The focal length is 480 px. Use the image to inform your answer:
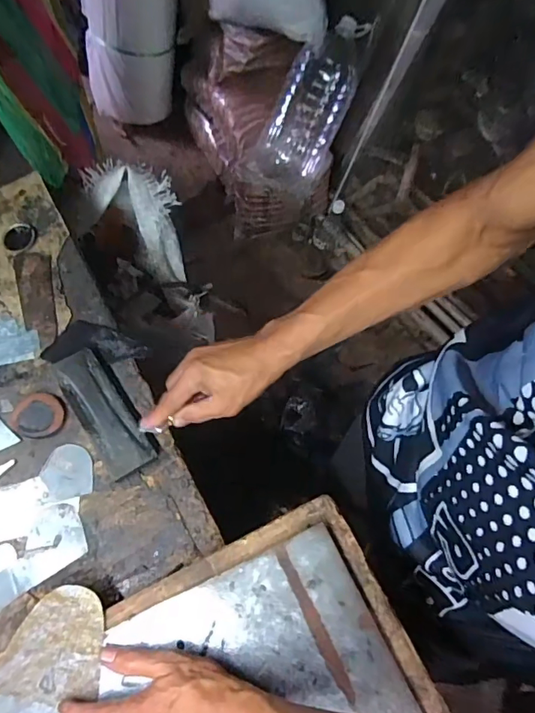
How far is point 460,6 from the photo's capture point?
4.253 feet

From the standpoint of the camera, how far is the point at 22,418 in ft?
1.622

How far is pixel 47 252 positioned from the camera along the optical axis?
60.8 cm

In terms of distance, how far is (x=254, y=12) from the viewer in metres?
1.332

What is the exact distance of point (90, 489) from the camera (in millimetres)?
480

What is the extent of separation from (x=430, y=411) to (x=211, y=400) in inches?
8.01

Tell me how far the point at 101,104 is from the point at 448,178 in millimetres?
1249

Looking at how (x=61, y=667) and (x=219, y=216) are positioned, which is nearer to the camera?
(x=61, y=667)

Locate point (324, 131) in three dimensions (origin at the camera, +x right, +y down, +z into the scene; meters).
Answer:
(0.151, -0.654, 1.466)

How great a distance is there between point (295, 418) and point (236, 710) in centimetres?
108.2

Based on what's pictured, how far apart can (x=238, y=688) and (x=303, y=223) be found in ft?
4.591

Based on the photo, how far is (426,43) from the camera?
1.366 meters

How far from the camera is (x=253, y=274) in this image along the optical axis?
1.755 meters

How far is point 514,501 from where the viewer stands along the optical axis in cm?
33.0

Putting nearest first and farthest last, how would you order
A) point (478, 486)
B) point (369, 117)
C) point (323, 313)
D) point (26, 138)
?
point (478, 486)
point (323, 313)
point (26, 138)
point (369, 117)

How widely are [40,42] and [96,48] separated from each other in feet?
3.704

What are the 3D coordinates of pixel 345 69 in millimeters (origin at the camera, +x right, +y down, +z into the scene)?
(196, -767, 1366)

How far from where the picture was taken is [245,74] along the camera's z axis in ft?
5.019

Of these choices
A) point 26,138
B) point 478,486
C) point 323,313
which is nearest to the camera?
point 478,486

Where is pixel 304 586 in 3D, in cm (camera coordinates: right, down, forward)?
(3.0, 20.9, 42.4)

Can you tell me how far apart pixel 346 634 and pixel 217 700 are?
0.123 metres

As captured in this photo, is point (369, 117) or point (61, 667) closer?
point (61, 667)

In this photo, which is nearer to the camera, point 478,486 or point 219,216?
point 478,486
